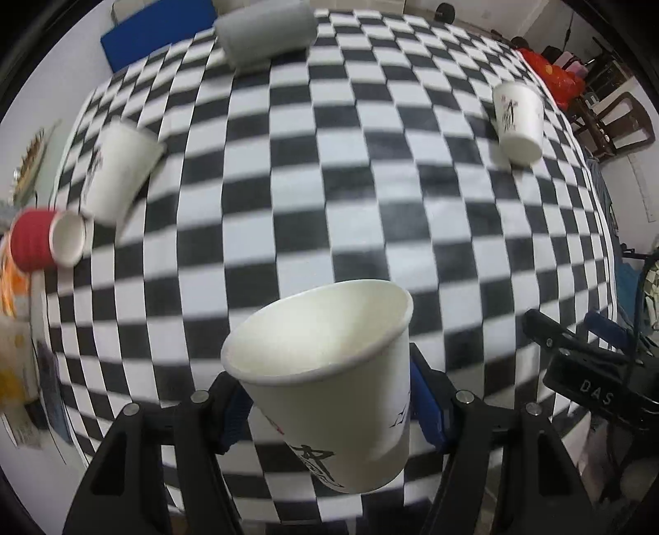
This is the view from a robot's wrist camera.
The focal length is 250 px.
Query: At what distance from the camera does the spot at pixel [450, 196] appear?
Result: 22.1 centimetres
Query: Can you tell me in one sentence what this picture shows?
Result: A black gripper holds a white paper cup above a black-and-white checkered surface, with several other cups lying or standing around it.
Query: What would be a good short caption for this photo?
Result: Gripper holding a paper cup
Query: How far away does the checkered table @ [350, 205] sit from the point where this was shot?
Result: 21.3 centimetres
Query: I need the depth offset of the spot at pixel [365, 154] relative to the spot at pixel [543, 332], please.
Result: 6.5 centimetres
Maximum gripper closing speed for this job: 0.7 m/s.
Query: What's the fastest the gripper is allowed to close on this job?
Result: 0.7 m/s
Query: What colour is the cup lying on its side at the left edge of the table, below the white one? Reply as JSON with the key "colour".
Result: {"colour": "red"}
